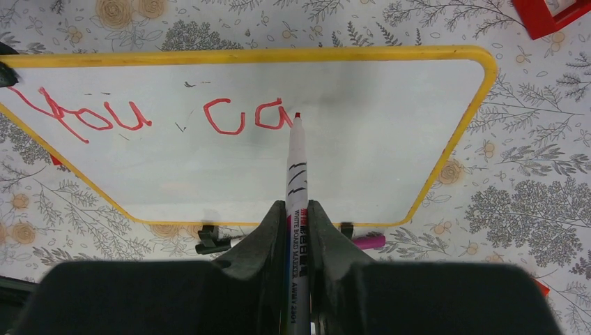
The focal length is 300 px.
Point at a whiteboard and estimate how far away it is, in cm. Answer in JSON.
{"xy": [181, 167], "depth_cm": 24.0}
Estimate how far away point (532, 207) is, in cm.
34.1
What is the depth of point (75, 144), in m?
0.217
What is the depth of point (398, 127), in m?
0.200
